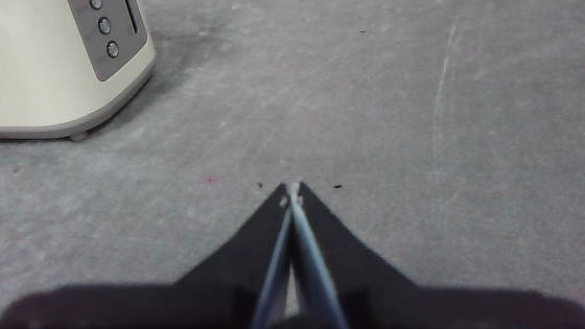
The TCP must translate sideways to align with the toaster, by 17.3cm to the left.
In this image, the depth of the toaster is roughly 34.1cm.
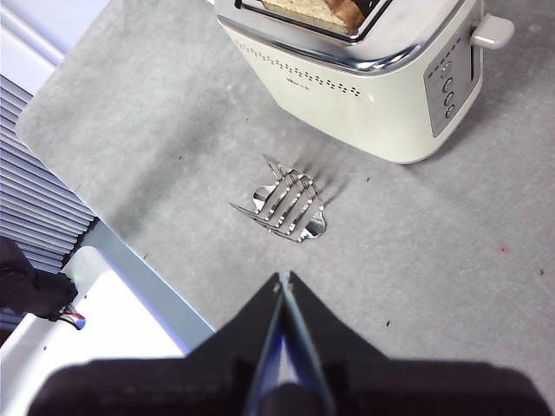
The TCP must translate sideways to align with the toaster, by 8.3cm to the right.
In this image, the depth of the toaster is roughly 31.6cm.
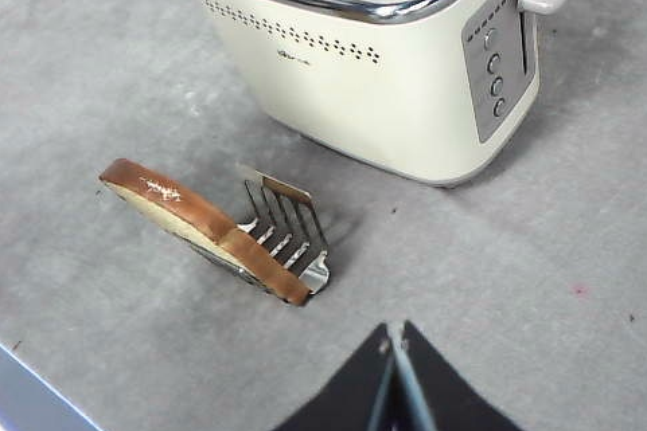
The TCP must translate sideways to align with the toaster, by 1.3cm to the left.
In this image, the depth of the toaster is roughly 35.5cm.
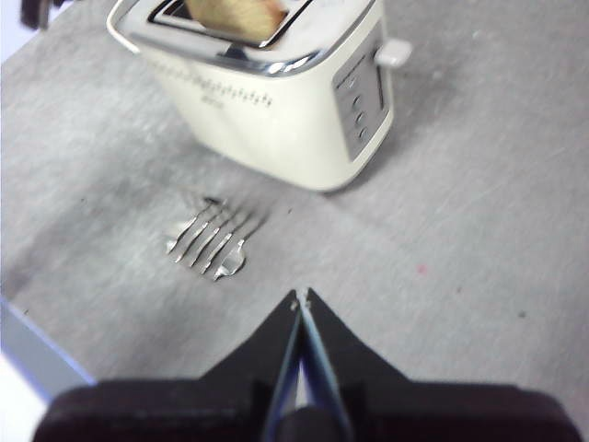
The TCP must translate sideways to align with the toaster, by 0.5cm to the left.
In this image, the depth of the toaster is roughly 34.6cm.
